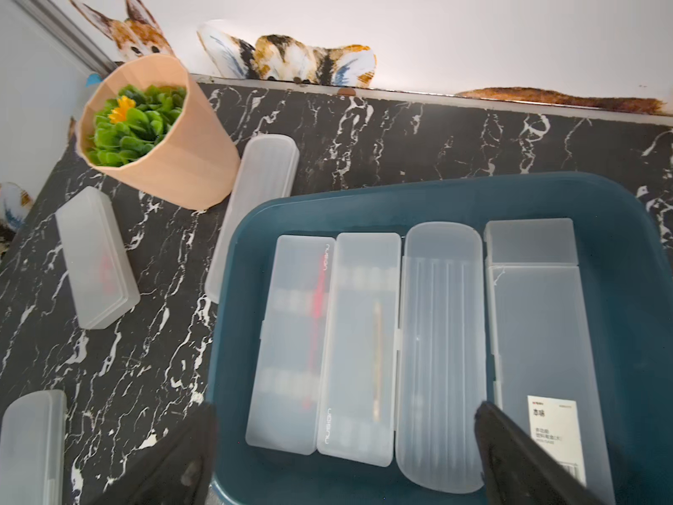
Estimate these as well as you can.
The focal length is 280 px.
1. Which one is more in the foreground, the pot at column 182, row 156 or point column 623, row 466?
Point column 623, row 466.
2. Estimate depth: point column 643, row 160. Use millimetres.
Approximately 277 millimeters.
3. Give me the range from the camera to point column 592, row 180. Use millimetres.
Approximately 215 millimeters.
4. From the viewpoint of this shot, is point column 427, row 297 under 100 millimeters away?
No.
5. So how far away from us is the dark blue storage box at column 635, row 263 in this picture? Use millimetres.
Approximately 202 millimeters.
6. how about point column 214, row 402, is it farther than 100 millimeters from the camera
Yes.
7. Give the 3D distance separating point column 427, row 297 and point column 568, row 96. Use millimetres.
Approximately 285 millimeters.
